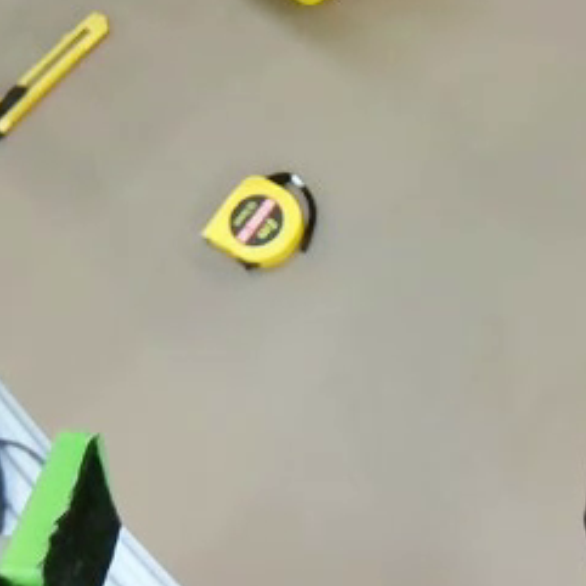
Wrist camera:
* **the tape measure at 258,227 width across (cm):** 7
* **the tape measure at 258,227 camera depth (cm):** 61
